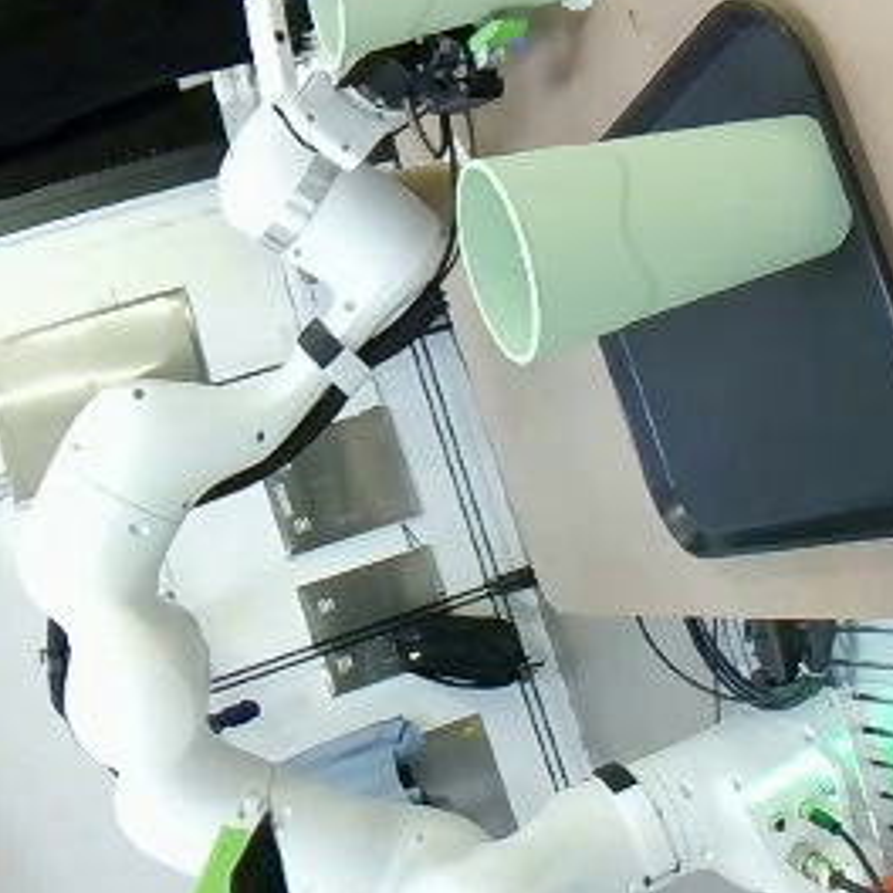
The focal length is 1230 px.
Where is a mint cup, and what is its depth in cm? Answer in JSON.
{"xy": [600, 235], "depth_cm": 47.4}
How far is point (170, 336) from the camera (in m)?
4.07
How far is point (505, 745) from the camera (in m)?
4.24
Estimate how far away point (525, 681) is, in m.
4.25
